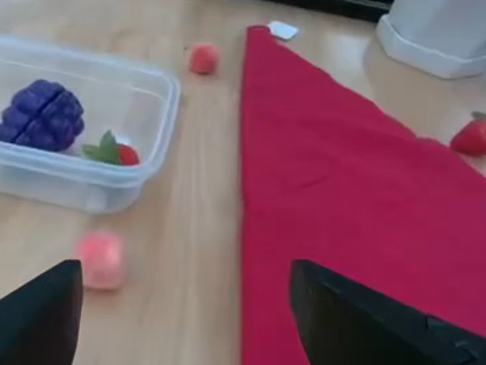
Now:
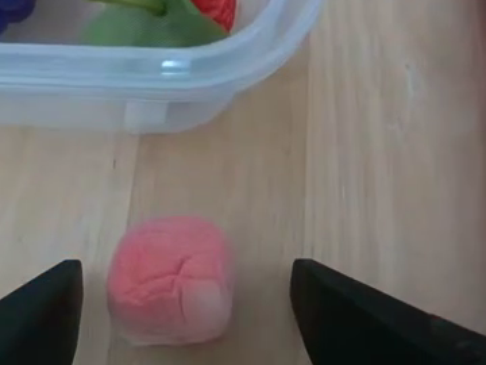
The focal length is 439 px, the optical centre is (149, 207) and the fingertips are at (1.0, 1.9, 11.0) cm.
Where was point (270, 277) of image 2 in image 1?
[141, 280]
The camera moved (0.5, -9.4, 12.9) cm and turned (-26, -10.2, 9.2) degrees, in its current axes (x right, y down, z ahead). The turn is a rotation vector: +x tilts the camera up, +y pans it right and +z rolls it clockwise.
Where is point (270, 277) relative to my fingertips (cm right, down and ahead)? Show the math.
In image 1: (141, 280)
Lens distortion: small
Corrected for the turn = (141, 280) rotated by (26, 10.2, -9.2) degrees = (217, 70)
Parallax in y = 70 − 277 = -207 px
Pixels from centre = 70 − 207 = -137 px
Depth = (focal length × move down − pixels from centre × move ahead) / parallax = (439 × (-9.4) − (-137) × 12.9) / (-207) = (-4126.6 − (-1767.3)) / (-207) = -2359.3 / (-207) = 11.4 cm
Right of the camera = (x − centre x) × depth / focal length = (270 − 149) × 11.4 / 439 = 3.1 cm
Down from the camera = (y − centre y) × depth / focal length = (277 − 207) × 11.4 / 439 = 1.8 cm
From the fingertips = (right, down, depth) − fingertips = (3.1, 1.8, 11.4) − (1.0, 1.9, 11.0) = (2.1, -0.1, 0.4) cm
Is that point where the fingertips would close? maybe
